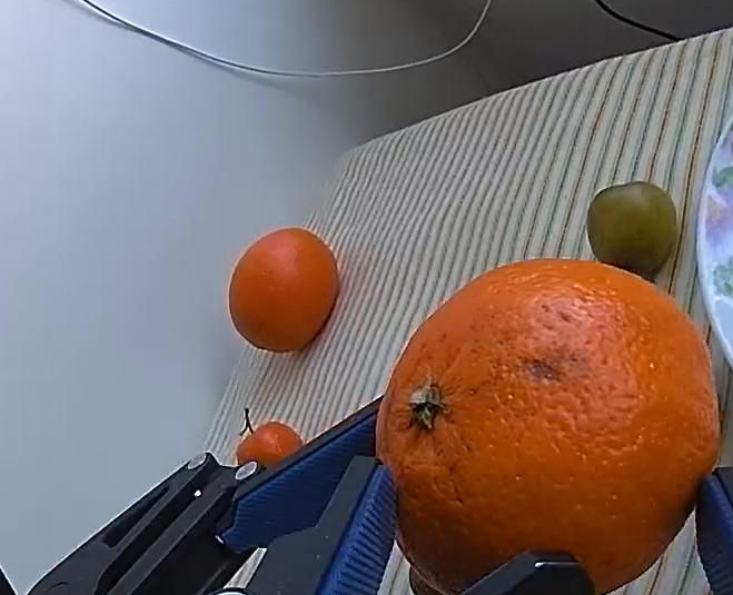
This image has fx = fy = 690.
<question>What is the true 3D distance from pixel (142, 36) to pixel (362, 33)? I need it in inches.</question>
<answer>7.7 inches.</answer>
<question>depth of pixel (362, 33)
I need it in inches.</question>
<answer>22.4 inches.</answer>
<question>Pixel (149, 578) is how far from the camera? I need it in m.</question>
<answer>0.145 meters.</answer>
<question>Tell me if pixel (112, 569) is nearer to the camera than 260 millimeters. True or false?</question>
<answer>True.</answer>
